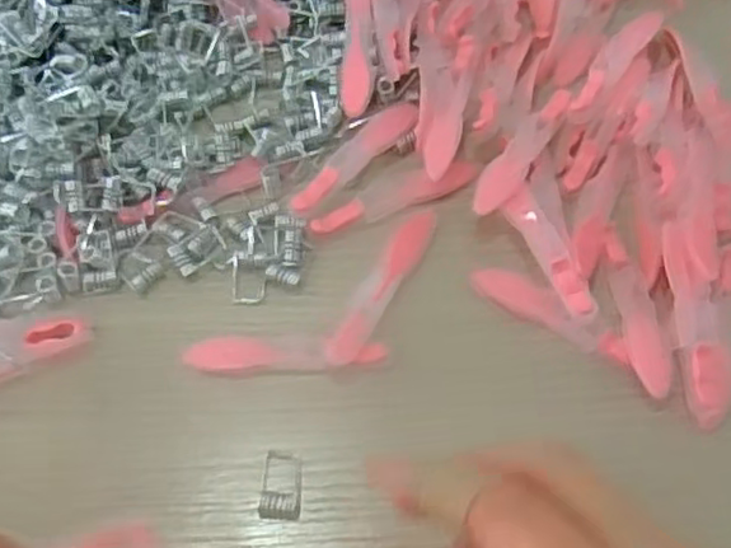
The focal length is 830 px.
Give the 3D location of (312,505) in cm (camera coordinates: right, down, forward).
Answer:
(-1.9, 8.2, 29.4)

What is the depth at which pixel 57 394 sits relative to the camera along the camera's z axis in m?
0.313

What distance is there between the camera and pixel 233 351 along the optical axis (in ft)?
1.056

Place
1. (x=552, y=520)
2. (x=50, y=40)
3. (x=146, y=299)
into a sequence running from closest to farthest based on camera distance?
(x=552, y=520)
(x=146, y=299)
(x=50, y=40)

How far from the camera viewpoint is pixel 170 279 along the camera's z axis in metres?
0.339

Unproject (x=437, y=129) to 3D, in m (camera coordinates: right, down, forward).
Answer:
(0.031, -0.062, 0.355)

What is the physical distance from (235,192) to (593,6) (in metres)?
0.197

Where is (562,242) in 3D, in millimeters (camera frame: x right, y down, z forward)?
(77, -12, 326)

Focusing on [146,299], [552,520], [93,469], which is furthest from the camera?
[146,299]

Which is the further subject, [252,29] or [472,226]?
[252,29]

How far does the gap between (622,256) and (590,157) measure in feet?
0.166

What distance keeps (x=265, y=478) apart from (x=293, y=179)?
0.435 ft

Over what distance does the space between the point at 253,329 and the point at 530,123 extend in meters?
0.146

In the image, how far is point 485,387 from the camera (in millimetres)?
314

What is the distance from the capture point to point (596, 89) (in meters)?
0.365

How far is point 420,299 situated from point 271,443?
0.269ft

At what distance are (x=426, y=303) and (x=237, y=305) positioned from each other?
7.6 cm

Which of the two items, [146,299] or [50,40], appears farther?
[50,40]

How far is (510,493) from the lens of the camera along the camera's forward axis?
208 millimetres

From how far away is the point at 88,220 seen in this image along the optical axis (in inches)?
13.39

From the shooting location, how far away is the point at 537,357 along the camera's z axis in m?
0.318

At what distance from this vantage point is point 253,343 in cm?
32.4
